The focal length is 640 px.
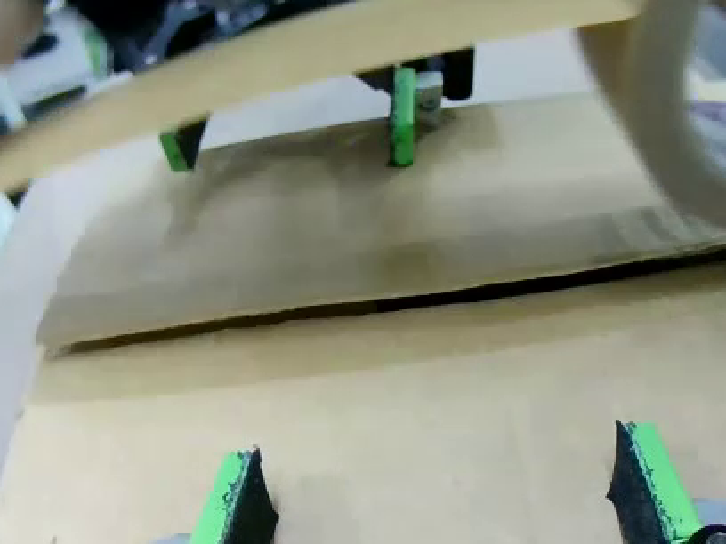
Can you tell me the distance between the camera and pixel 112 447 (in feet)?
0.57

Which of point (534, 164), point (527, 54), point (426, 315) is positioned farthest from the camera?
point (527, 54)

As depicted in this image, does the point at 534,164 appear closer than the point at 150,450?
No

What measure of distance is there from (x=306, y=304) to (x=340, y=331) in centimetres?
1.7

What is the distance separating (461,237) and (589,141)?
0.08 meters

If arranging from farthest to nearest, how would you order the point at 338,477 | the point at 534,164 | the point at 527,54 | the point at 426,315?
the point at 527,54
the point at 534,164
the point at 426,315
the point at 338,477

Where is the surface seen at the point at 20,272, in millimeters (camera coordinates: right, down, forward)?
(-256, -2, 440)

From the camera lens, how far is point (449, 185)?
247 mm

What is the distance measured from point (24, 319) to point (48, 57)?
3.11 m

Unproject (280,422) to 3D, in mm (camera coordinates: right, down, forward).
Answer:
(-22, 40, 170)

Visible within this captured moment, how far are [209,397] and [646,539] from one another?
0.12 meters

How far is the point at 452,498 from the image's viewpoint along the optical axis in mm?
142

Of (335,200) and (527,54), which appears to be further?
(527,54)

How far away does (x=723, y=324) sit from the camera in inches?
6.53

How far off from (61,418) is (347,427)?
3.69 inches

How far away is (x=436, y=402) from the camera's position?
0.542ft

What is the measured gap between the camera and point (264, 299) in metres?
0.22

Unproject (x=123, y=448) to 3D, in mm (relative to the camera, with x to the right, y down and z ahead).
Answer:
(-69, 49, 173)

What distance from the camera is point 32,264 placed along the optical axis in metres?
0.44

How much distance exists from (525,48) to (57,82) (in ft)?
8.68

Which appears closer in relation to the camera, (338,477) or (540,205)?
(338,477)

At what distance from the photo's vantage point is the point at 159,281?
23.6 cm

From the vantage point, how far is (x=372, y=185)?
257 millimetres
